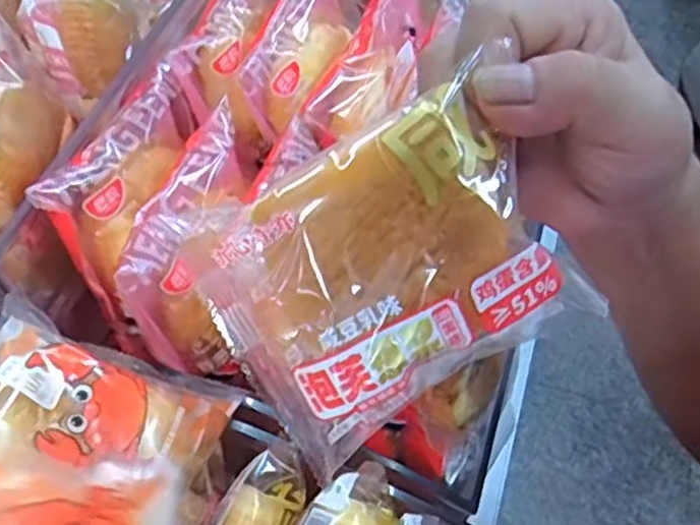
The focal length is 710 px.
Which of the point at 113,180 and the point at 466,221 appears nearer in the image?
the point at 466,221

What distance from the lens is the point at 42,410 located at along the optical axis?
27.9cm

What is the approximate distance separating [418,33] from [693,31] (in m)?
1.19

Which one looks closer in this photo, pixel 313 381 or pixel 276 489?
pixel 313 381

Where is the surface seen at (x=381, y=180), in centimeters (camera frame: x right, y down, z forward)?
(0.9, -2.4, 20.9)

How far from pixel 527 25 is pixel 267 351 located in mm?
136

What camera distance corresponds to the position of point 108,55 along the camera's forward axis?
386 millimetres

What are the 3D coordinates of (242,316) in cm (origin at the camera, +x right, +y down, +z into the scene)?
(-3.5, 1.8, 22.9)

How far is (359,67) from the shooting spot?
41.2 cm

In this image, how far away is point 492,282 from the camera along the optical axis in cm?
21.8

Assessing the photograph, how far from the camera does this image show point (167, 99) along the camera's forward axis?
1.255ft

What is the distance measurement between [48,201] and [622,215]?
0.801ft

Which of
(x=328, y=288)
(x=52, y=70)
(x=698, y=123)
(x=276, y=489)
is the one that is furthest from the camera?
(x=698, y=123)

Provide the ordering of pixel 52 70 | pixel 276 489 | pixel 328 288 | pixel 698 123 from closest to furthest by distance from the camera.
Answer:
pixel 328 288
pixel 276 489
pixel 52 70
pixel 698 123

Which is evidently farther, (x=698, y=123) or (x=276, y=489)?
(x=698, y=123)

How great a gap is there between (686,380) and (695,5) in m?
1.30

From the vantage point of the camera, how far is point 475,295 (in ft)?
0.71

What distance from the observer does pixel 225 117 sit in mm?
382

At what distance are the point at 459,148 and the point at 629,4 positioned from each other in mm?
1384

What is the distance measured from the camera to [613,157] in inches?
9.17

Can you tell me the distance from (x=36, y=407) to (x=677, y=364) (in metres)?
0.27

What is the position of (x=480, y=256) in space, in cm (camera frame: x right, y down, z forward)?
(4.0, -0.2, 21.8)

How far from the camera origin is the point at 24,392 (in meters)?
0.28
